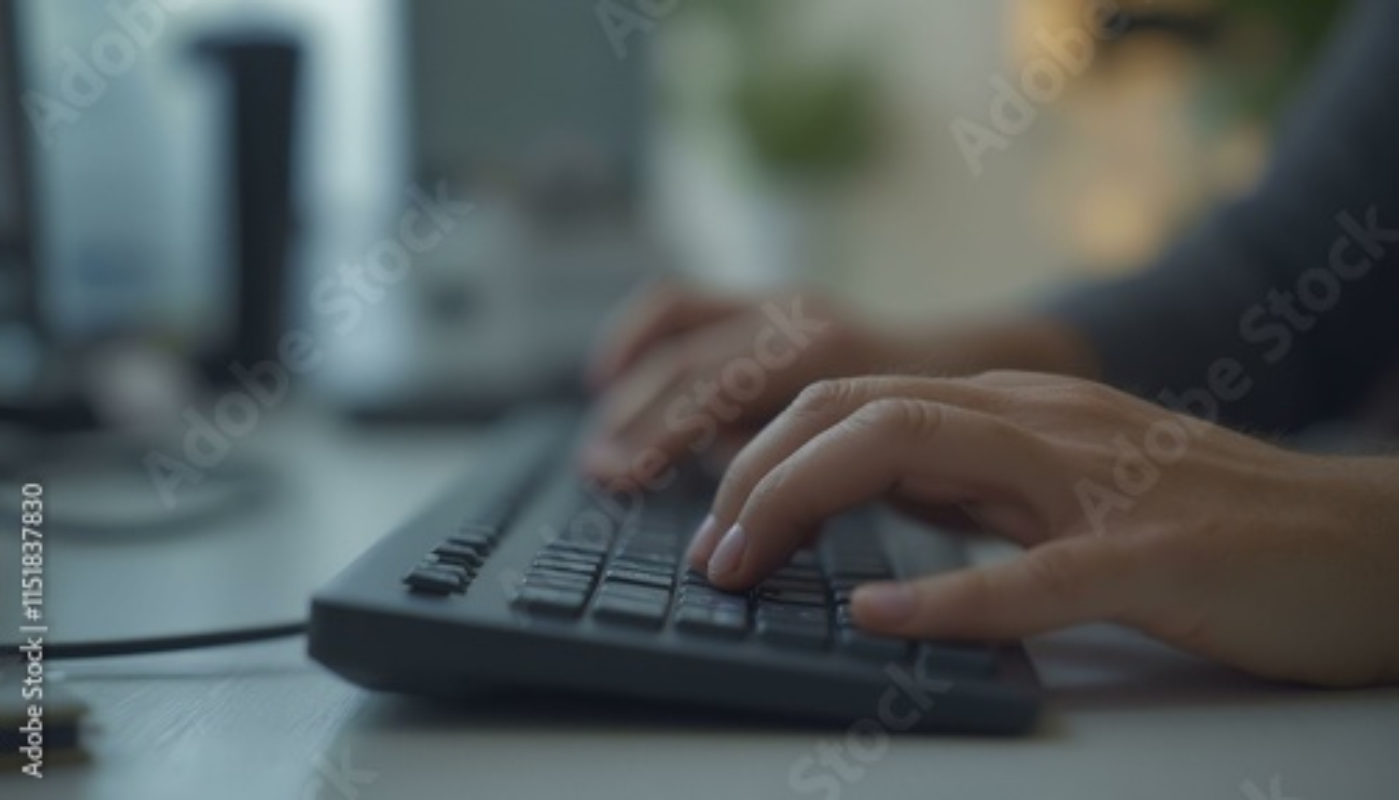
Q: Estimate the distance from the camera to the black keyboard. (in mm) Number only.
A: 523
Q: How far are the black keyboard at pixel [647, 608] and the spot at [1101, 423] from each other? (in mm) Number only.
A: 130
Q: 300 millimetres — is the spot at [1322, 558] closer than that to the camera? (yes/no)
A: No
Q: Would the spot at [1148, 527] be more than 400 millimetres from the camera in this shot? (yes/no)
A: Yes
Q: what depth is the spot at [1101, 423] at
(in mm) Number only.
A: 571
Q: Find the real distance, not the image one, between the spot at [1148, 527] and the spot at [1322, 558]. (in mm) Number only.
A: 43
